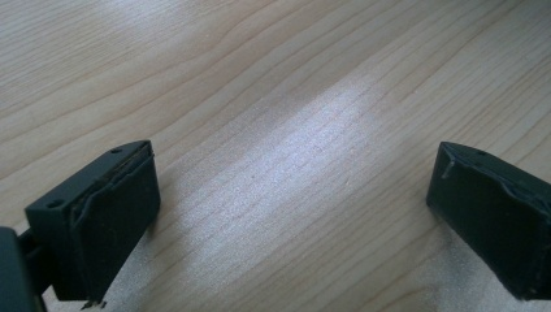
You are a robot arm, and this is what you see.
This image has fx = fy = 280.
how far away is the surface at 309,295 from the camera in this shot
Measure in inches.
It's 3.4 inches away.
What's the distance from my viewpoint to the surface at 325,137? Measure in inches.
Estimated at 4.2 inches.
Estimate depth: the surface at 445,168. Measure in inches.
The camera is 3.0 inches from the surface at 445,168.
Guess how far the surface at 248,46 is from the lens. Measure in inches.
Close to 4.9 inches.
